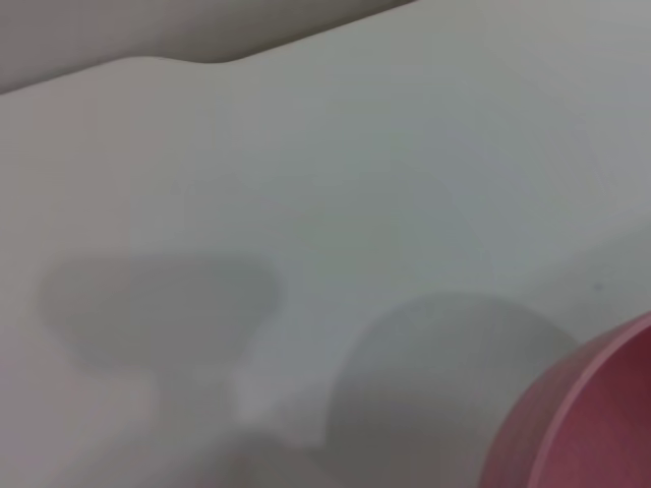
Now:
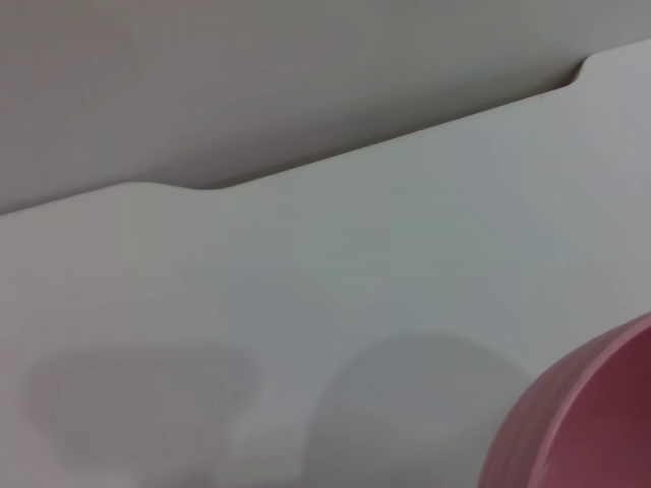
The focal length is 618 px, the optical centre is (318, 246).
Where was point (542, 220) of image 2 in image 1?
[568, 85]
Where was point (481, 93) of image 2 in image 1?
out of view
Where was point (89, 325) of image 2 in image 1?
[98, 205]
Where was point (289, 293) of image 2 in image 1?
[302, 168]
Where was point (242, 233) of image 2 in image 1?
[250, 107]
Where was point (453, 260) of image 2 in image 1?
[473, 131]
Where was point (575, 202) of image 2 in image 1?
[603, 66]
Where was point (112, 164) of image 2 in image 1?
[107, 34]
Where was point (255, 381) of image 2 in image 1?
[272, 257]
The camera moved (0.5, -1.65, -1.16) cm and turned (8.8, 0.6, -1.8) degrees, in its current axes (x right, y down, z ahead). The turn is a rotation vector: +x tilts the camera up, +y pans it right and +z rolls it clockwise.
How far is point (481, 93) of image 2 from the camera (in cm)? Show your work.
In image 1: out of view, so can't triangulate
Depth by eye ≈ 46.8 cm
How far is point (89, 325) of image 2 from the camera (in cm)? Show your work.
In image 1: (98, 205)
Lens distortion: small
With the camera's turn undone = (98, 205) rotated by (-8.8, -0.6, 1.8) degrees = (90, 293)
Parallax in y = 293 - 325 = -32 px
Pixels from centre = 293 - 246 = 47 px
Depth = (focal length · move down - pixels from centre · move ahead) / parallax = (618 · (-1.65) - 47 · (-1.16)) / (-32) = (-1019.7 - (-54.52)) / (-32) = -965.18 / (-32) = 30.2 cm
